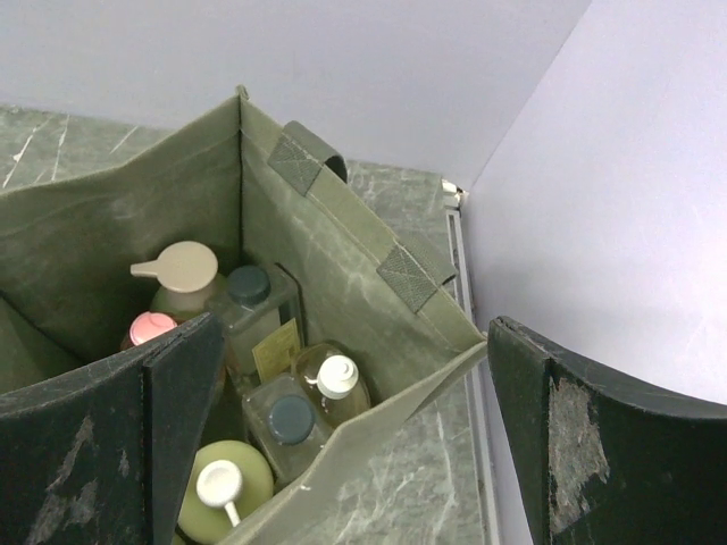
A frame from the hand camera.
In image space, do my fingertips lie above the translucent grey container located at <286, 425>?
yes
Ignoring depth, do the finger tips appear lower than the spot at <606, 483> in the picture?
no
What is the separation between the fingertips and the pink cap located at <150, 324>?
224 mm
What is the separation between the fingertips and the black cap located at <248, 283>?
246 mm
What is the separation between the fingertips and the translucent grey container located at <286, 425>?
206 mm
